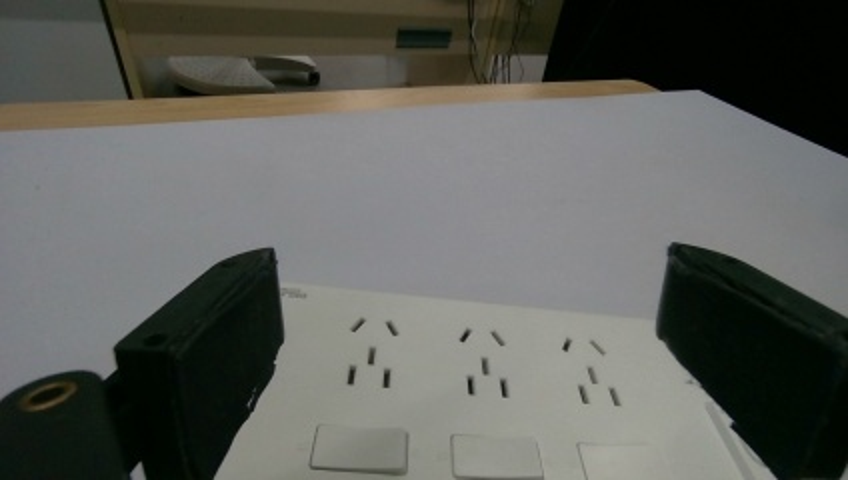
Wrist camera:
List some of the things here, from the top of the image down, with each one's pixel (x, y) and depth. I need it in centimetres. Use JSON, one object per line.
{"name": "wooden desk", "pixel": [145, 31], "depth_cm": 112.6}
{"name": "black cable", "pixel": [473, 45], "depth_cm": 154.7}
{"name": "white office chair", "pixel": [203, 75], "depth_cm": 153.5}
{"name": "wooden desk", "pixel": [117, 113], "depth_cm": 36.2}
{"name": "white power strip", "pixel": [365, 385], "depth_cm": 15.4}

